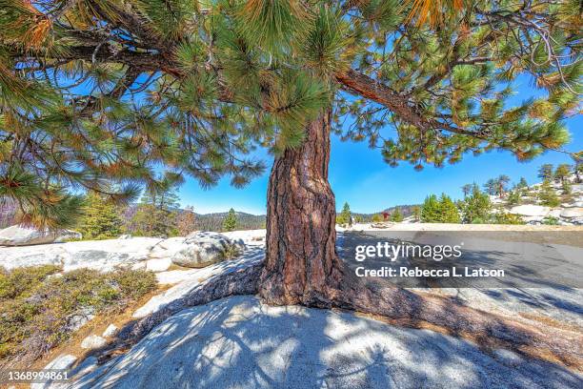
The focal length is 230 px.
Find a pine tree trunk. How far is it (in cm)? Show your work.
Location: (301, 226)
Edges: (297, 302), (311, 123)
Apparent size = √((311 − 297)² + (302 − 123)²) = 180 px
Actual size ≈ 163.0 cm
Depth = focal length × actual size ÷ apparent size = 230 × 163.0 ÷ 180 = 208.3 cm
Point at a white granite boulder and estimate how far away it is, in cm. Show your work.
Location: (205, 249)
Edges: (171, 256), (242, 241)
Apparent size = √((242 − 171)² + (256 − 241)²) = 73 px
Actual size ≈ 140.8 cm
Depth = focal length × actual size ÷ apparent size = 230 × 140.8 ÷ 73 = 443.6 cm
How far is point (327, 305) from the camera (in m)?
1.969
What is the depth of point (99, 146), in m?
2.024
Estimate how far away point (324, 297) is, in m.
1.990
